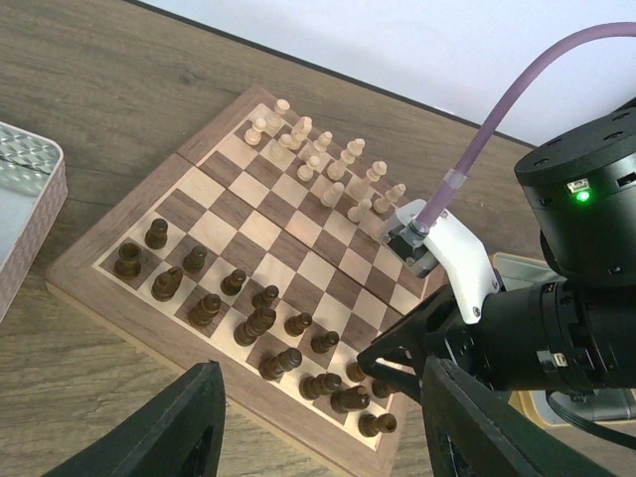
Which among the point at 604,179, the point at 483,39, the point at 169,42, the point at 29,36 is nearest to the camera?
the point at 604,179

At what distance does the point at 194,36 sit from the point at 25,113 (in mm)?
212

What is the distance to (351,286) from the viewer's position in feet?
1.184

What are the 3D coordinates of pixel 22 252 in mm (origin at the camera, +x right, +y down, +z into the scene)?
(-191, 7, 245)

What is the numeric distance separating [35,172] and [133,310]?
137 millimetres

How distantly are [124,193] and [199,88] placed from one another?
0.516ft

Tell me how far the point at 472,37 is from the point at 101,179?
524mm

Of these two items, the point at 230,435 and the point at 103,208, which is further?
the point at 103,208

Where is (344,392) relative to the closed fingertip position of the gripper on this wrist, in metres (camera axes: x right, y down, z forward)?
(0.016, 0.078, 0.197)

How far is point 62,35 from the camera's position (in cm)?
36.6

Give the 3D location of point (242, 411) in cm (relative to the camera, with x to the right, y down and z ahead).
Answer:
(-5.8, 12.4, 28.2)

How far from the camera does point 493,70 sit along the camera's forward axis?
0.614 m

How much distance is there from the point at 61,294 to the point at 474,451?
278mm

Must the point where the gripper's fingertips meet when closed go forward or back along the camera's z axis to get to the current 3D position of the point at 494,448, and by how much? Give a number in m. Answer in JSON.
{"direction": "back", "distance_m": 0.037}

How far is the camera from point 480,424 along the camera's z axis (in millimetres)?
62

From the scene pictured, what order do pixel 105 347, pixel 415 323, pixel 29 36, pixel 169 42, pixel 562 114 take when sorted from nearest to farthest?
pixel 415 323, pixel 105 347, pixel 29 36, pixel 169 42, pixel 562 114

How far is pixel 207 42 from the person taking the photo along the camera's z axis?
1.495 feet

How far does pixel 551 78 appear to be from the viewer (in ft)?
2.114

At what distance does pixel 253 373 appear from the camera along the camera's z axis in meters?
0.285

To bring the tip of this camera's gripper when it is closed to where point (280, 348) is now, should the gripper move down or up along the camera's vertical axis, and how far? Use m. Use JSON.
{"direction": "down", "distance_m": 0.048}

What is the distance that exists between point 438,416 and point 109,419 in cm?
24.8

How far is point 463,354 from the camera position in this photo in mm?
211

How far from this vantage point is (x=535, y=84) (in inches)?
25.73

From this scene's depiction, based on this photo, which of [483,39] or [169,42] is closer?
[169,42]

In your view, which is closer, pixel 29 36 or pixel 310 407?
pixel 310 407

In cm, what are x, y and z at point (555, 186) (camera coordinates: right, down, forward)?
(9.5, -2.3, 15.7)

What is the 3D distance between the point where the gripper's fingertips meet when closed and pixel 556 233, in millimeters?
132
